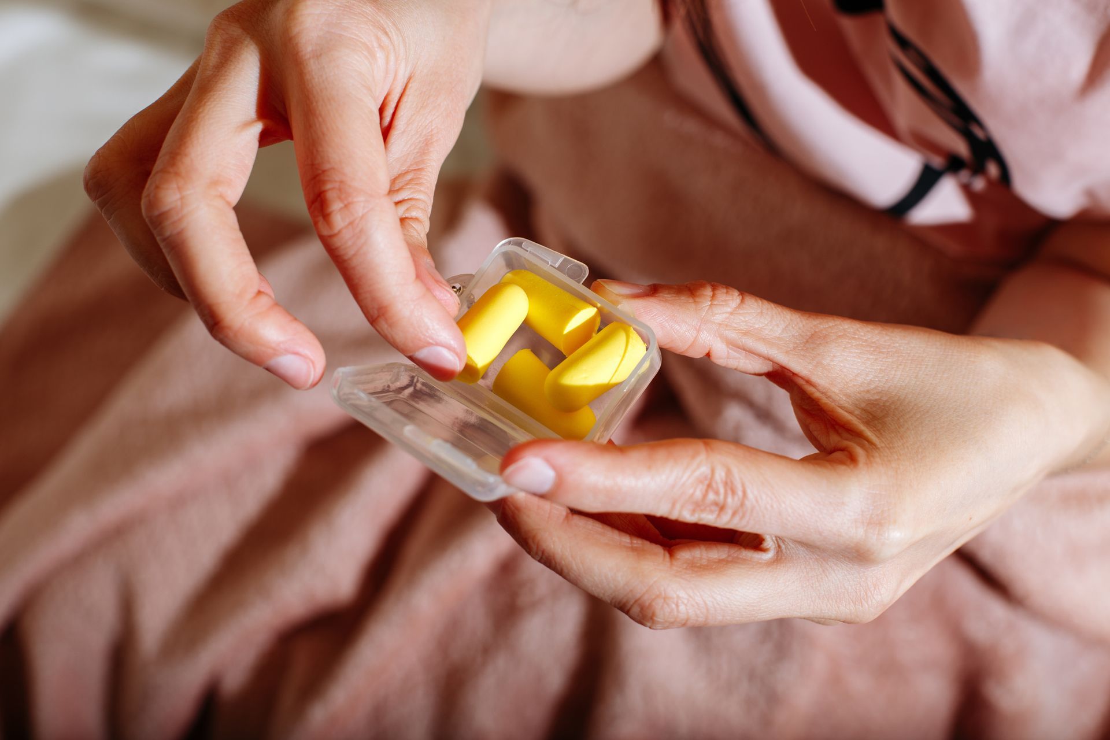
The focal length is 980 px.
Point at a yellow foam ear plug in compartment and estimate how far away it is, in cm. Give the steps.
Pixel: (594, 367)
Endpoints: (551, 402), (638, 334)
Span in pixels = sqrt((638 - 551)**2 + (402 - 334)**2) = 110 px
Real span ~ 2.4 cm
Distance from the camera = focal length * real span / span in pixels = 980 * 2.4 / 110 = 21.4 cm
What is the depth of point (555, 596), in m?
0.298
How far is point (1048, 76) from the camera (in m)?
0.247
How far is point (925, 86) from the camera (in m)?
0.271
